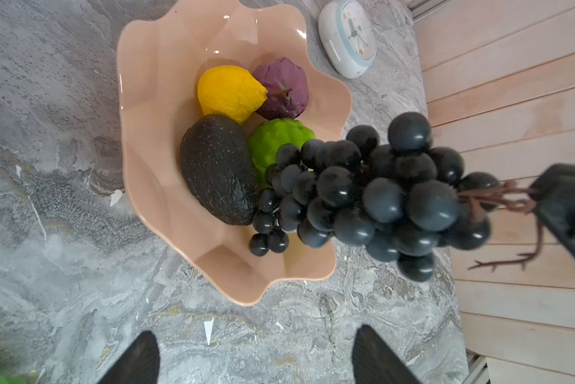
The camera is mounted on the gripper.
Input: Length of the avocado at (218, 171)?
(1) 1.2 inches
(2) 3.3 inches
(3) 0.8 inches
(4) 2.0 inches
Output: (2)
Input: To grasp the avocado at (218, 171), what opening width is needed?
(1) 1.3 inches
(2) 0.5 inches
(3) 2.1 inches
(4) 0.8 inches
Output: (3)
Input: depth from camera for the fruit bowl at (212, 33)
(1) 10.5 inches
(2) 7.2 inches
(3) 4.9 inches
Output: (1)
